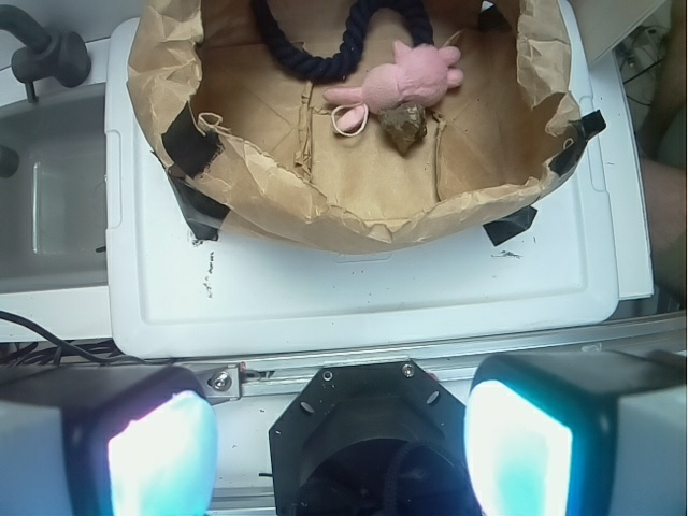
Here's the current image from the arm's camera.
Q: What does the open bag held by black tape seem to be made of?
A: It seems to be made of brown paper.
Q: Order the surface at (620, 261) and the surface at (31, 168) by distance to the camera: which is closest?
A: The surface at (620, 261).
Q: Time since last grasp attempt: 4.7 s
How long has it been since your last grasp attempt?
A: It has been 4.7 s since my last grasp attempt.
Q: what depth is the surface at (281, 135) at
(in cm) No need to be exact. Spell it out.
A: Twenty-nine centimetres.
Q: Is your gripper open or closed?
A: Open
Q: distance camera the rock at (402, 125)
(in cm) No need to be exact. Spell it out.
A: Twenty-six centimetres.
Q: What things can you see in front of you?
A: Paper bag, pink plush toy, rock, dark blue rope, white lid, grey sink, faucet
